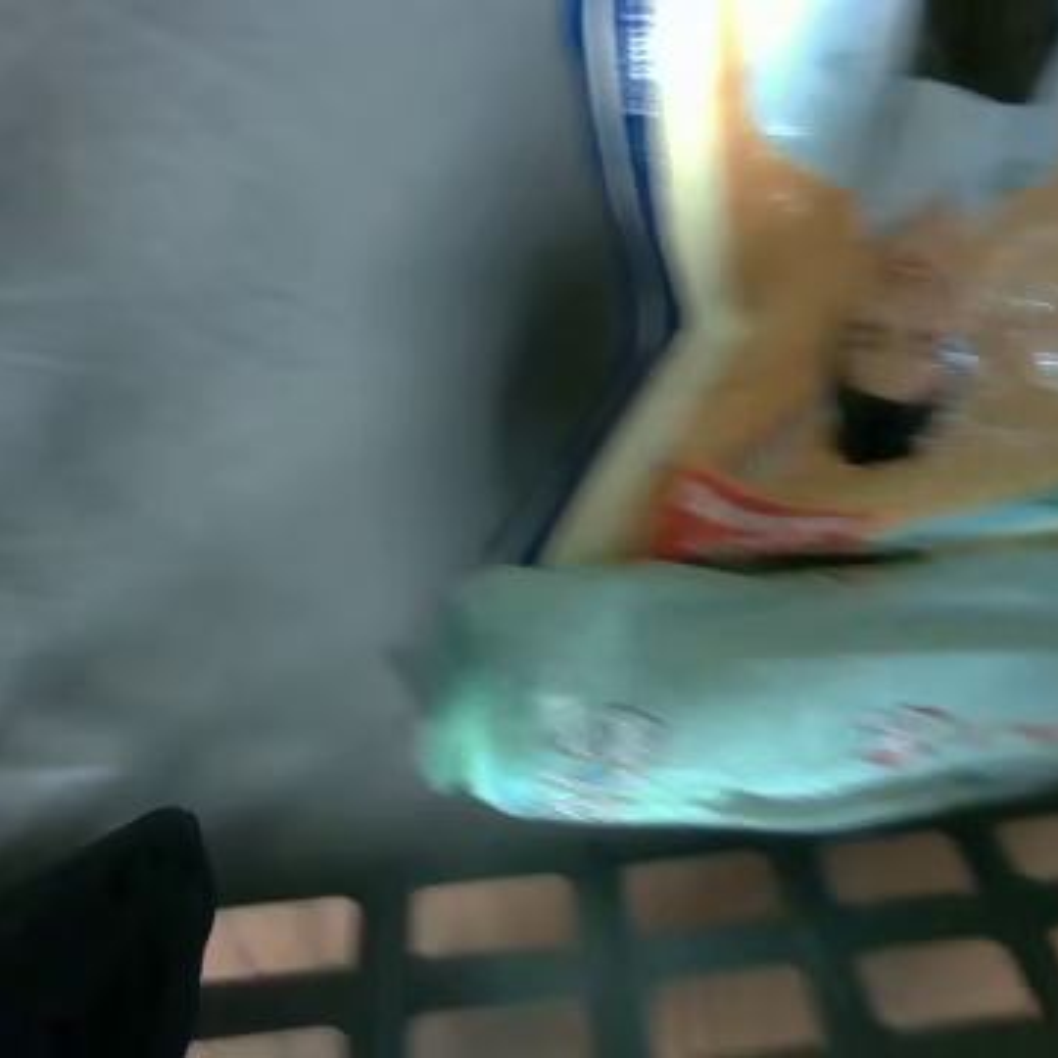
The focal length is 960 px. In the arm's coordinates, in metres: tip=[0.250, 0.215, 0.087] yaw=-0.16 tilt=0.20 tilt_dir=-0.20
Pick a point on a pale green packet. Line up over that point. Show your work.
Pale green packet: pixel (944, 692)
Going straight down, the gripper lands at: (614, 737)
Offset right in the picture ≈ 0.041 m
Offset up in the picture ≈ 0.003 m
Picture right, in the arm's axes = (cos(yaw), sin(yaw)) = (cos(-0.16), sin(-0.16)) = (0.987, -0.159)
Picture up, in the arm's axes = (-sin(yaw), cos(yaw)) = (0.159, 0.987)
Move = offset right · picture right + offset up · picture up = 0.041 · (0.987, -0.159) + 0.003 · (0.159, 0.987) = (0.041, -0.004) m
Target = tip + move = (0.250, 0.215) + (0.041, -0.004) = (0.291, 0.211) m
Distance to move = √(0.041² + (-0.004)²) = 0.041 m
Lined up before the move (within 0.02 m)? 0.041 ≥ 0.02, so no
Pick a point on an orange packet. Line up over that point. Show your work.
Orange packet: pixel (1035, 324)
Going straight down, the gripper lands at: (614, 737)
Offset right in the picture ≈ 0.047 m
Offset up in the picture ≈ 0.047 m
Picture right, in the arm's axes = (cos(yaw), sin(yaw)) = (cos(-0.16), sin(-0.16)) = (0.987, -0.159)
Picture up, in the arm's axes = (-sin(yaw), cos(yaw)) = (0.159, 0.987)
Move = offset right · picture right + offset up · picture up = 0.047 · (0.987, -0.159) + 0.047 · (0.159, 0.987) = (0.054, 0.039) m
Target = tip + move = (0.250, 0.215) + (0.054, 0.039) = (0.304, 0.254) m
Distance to move = √(0.054² + 0.039²) = 0.067 m
Lined up before the move (within 0.02 m)? 0.067 ≥ 0.02, so no
